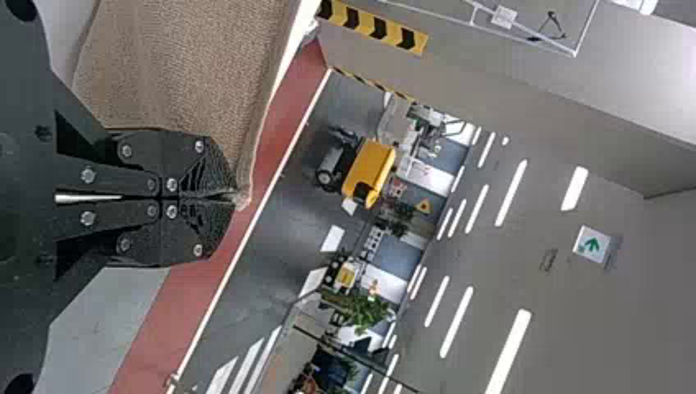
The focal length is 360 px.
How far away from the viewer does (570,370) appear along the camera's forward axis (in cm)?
260.1

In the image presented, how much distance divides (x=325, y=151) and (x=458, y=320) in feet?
12.22

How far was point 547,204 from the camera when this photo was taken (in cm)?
448.4

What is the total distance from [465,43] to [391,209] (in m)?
12.74

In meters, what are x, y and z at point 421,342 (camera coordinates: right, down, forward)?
(1.540, 3.342, 8.087)

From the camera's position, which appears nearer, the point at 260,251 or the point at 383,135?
the point at 260,251

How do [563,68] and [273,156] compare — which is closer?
[563,68]

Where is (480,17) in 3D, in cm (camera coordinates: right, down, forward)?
(76.6, -107.9, 214.0)

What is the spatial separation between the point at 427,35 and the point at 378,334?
13.31 meters

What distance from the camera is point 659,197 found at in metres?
2.51

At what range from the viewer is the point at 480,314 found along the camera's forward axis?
16.709 feet

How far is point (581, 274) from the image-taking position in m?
3.03

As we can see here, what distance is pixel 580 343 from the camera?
263.8cm

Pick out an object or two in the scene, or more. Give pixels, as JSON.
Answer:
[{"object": "towel", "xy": [184, 74]}]

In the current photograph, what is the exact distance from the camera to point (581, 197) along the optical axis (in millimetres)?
3646

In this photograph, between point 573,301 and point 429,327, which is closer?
point 573,301

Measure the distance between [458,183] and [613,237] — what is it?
10.54m

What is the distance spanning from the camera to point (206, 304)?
285.7cm
